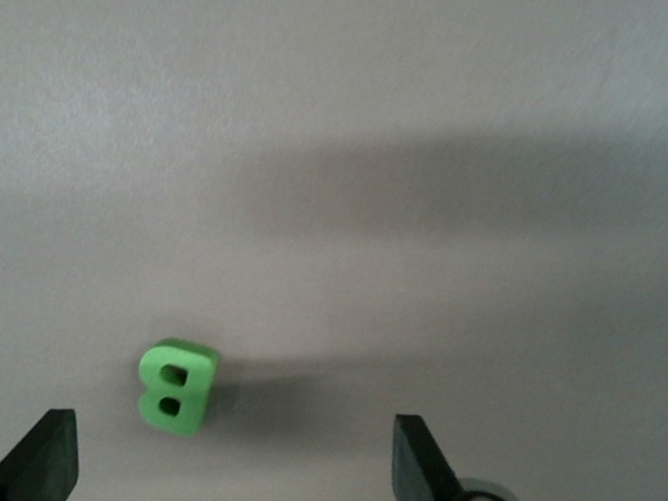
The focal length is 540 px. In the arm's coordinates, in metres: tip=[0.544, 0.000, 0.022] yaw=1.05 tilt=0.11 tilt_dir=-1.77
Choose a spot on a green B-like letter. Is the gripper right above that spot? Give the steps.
Green B-like letter: at (177, 372)
Going straight down, the gripper lands at: (249, 398)
Error right in the picture ≈ -0.027 m
Error up in the picture ≈ 0.010 m
Picture right, in the arm's axes = (cos(yaw), sin(yaw)) = (cos(1.05), sin(1.05)) = (0.498, 0.867)
Picture up, in the arm's axes = (-sin(yaw), cos(yaw)) = (-0.867, 0.498)
Move = error right * picture right + error up * picture up = -0.027 * (0.498, 0.867) + 0.010 * (-0.867, 0.498) = (-0.022, -0.018) m
New position = tip + move = (0.544, 0.000) + (-0.022, -0.018) = (0.522, -0.018) m
Distance to move = sqrt((-0.022)^2 + (-0.018)^2) = 0.028 m
Lined up (within 0.02 m)? 0.028 >= 0.02, so no
